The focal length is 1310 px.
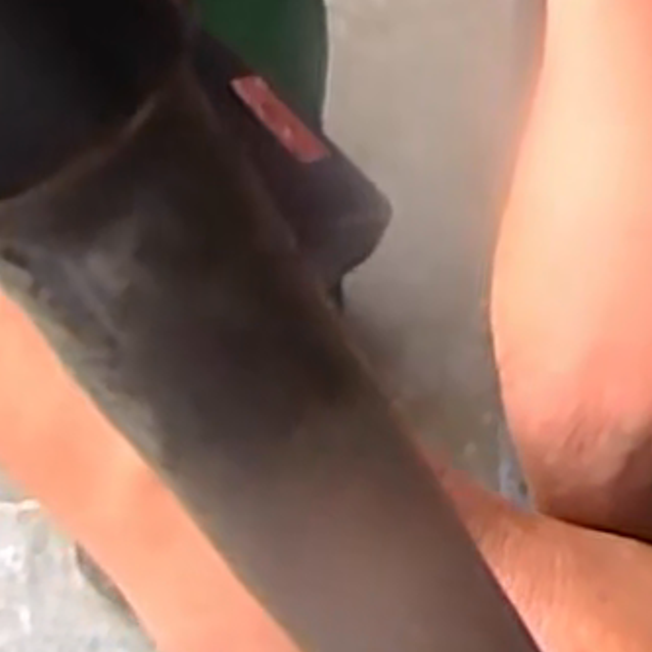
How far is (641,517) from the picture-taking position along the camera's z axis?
0.784 feet

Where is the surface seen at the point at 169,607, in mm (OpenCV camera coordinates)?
(-26, 48, 218)

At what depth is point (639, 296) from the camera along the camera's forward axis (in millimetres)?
215

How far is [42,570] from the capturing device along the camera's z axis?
0.781 m

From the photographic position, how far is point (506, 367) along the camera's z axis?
0.236 metres

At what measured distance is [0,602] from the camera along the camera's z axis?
2.523ft

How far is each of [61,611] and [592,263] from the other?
612mm

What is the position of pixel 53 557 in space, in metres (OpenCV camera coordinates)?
(-0.167, 0.141, 0.787)

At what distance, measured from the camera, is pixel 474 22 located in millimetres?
1071

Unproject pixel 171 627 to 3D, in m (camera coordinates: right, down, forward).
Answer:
(-0.026, 0.052, 0.221)

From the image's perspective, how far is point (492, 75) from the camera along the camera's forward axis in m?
1.053

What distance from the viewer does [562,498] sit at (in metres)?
0.238

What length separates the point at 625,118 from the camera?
21.1 cm
